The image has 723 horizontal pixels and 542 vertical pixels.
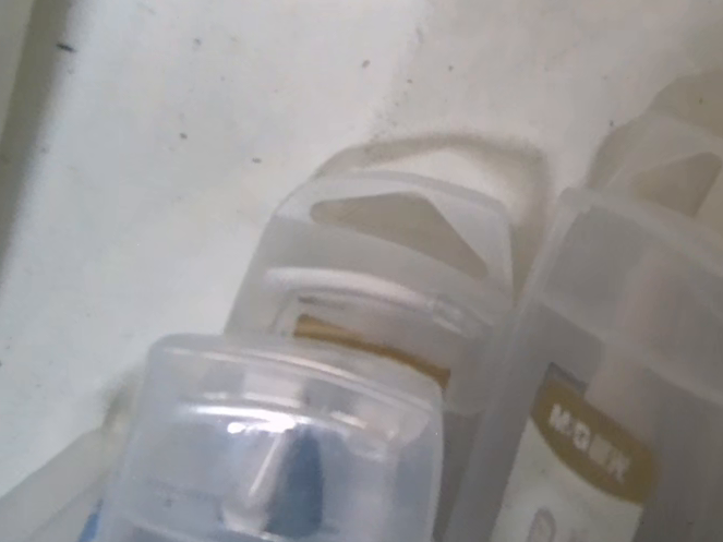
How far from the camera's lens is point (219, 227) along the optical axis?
0.14 m

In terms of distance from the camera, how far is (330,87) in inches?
4.97

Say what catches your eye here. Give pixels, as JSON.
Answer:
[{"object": "gold label", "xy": [606, 466]}]

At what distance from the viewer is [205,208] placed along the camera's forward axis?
137mm

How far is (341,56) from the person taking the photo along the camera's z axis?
0.12 meters

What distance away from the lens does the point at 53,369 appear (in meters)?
0.15
